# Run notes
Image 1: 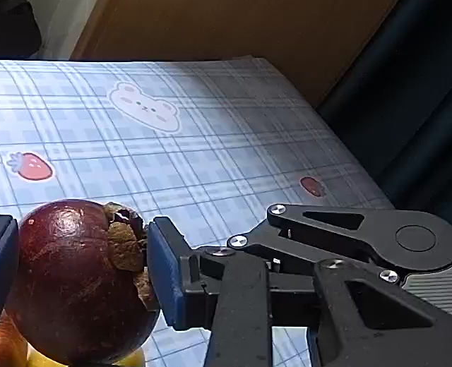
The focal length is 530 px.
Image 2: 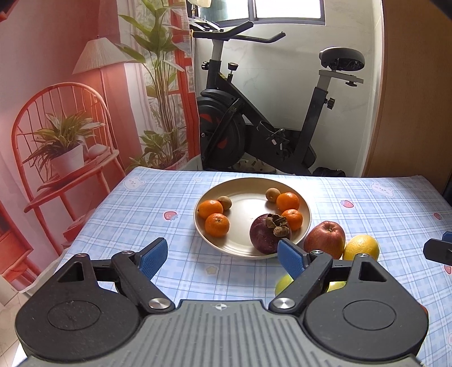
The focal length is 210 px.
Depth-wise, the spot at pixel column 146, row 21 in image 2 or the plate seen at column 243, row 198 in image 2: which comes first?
plate seen at column 243, row 198 in image 2

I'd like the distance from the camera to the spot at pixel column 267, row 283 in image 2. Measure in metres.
0.259

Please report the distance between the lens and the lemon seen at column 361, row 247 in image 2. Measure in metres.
0.224

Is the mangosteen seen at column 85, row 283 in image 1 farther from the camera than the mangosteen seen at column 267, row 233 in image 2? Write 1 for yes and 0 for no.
0

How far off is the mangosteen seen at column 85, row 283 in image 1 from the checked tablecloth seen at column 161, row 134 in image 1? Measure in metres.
0.288

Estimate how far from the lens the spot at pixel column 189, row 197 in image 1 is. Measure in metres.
0.393

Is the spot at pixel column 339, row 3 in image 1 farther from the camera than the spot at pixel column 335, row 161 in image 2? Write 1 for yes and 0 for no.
0

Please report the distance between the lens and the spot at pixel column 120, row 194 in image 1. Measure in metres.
0.356

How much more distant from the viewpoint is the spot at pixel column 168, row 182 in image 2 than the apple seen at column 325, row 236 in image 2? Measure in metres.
0.234

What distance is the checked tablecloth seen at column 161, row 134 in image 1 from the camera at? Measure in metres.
0.424

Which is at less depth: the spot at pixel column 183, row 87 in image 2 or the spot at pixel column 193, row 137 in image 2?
spot at pixel column 183, row 87 in image 2

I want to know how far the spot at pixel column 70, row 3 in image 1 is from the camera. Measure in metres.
0.946

